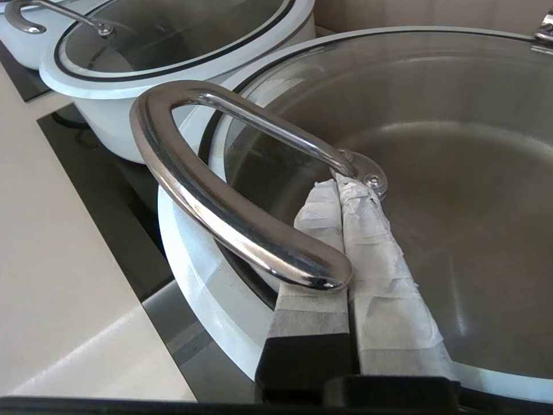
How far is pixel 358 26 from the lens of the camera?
517mm

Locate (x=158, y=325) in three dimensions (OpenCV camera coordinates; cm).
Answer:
(-9.9, 10.0, 31.7)

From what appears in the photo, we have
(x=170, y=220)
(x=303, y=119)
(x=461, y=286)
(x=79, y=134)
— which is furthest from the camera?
(x=79, y=134)

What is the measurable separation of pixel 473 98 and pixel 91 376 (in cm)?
38.9

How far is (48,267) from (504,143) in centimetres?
45.1

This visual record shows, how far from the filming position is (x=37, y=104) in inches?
25.32

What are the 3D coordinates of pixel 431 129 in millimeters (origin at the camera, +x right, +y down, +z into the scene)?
(141, -71, 321)

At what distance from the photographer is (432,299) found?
24.4cm

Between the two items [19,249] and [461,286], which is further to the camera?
[19,249]

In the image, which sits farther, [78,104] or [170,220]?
[78,104]

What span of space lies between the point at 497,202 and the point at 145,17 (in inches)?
21.29

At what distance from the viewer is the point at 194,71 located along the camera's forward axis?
361 millimetres

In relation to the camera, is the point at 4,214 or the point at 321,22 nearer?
the point at 4,214

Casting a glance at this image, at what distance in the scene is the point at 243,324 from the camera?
0.12 meters

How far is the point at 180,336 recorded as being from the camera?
30.5 centimetres

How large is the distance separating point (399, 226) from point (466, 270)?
0.06 metres

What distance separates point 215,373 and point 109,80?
30.0 centimetres

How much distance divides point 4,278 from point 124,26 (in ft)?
1.18

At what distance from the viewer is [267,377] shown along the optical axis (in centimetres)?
6.8

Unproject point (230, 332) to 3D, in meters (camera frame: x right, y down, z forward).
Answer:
(-0.015, 0.041, 0.121)

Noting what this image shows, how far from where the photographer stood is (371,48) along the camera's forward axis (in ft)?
0.99

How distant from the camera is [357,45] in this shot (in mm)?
298

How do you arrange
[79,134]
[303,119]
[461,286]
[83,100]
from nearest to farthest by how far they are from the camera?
[461,286], [303,119], [83,100], [79,134]
